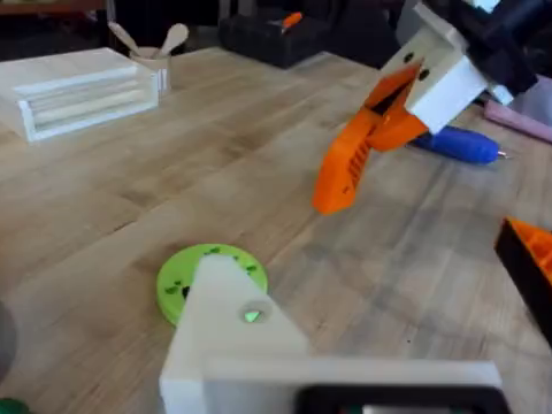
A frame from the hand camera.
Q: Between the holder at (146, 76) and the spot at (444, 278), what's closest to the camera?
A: The spot at (444, 278) is nearer the lens.
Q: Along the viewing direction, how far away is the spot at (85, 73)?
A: The camera is 23.3in from the spot at (85, 73).
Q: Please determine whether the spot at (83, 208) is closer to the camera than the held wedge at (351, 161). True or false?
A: false
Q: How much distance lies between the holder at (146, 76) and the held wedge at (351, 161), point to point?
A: About 16.0in.
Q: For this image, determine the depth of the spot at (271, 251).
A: Approximately 16.9in.
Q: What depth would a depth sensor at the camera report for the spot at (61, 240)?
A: Looks like 16.0in.
